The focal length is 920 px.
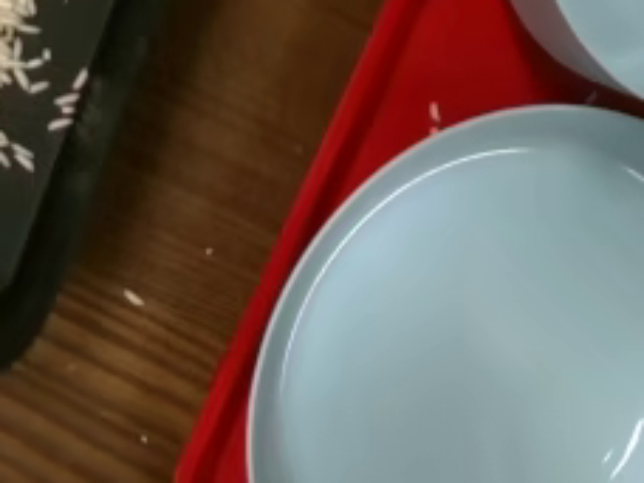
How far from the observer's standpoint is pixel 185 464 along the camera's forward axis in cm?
26.0

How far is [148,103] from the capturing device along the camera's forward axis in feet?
0.842

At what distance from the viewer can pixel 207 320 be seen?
0.270m

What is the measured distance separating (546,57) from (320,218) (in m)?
0.088

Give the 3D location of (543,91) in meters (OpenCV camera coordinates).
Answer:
(0.069, -0.047, 0.288)

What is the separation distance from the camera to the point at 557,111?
268mm

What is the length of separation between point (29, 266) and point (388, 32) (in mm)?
122

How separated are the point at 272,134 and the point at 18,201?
0.244 ft

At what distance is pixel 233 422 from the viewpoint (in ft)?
0.899

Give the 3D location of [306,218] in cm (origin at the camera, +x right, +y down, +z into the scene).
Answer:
(-0.5, -0.7, 26.7)

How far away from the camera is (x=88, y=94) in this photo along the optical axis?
0.809 feet

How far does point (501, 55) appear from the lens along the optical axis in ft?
0.926

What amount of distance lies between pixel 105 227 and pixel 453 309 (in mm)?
108

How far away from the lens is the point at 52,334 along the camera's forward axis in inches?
10.14

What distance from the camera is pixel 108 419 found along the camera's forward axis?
0.266m

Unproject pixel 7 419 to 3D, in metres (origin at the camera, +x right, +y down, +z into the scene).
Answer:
(-0.089, 0.050, 0.257)
